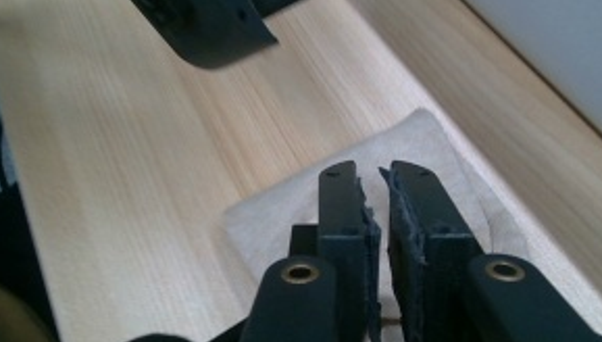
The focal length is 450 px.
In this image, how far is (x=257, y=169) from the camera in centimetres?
19.3

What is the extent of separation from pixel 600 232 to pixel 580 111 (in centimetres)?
5.3

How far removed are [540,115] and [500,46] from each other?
0.04 meters

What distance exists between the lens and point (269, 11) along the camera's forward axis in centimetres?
13.3

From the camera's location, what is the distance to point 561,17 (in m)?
0.16

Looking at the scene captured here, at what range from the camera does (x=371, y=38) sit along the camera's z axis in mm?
214

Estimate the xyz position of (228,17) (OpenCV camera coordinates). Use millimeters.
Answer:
(-15, -31, 93)

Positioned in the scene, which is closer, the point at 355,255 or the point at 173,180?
the point at 355,255

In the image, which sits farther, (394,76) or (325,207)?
(394,76)

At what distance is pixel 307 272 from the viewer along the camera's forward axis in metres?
0.06

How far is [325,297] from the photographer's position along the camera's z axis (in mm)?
55

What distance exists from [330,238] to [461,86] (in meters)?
0.15

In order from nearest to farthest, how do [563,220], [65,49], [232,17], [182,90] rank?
[232,17] < [563,220] < [182,90] < [65,49]

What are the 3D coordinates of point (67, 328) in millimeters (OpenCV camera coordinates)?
(-87, 59, 177)

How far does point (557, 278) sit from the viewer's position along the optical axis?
0.16 metres

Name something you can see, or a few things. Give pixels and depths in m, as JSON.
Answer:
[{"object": "cloth", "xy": [419, 138], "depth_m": 0.180}]

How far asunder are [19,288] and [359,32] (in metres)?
0.23

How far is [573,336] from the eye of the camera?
0.156 feet
